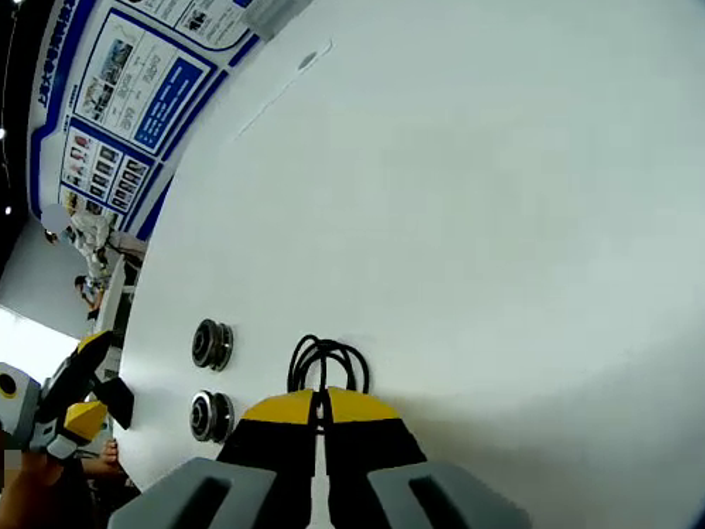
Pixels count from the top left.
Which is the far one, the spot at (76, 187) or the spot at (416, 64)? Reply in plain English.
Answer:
The spot at (76, 187), I'd say.
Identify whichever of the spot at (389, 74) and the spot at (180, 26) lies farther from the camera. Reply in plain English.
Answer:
It's the spot at (180, 26).
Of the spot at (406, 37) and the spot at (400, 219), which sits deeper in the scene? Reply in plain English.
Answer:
The spot at (406, 37) is more distant.
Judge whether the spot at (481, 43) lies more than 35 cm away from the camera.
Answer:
Nope.
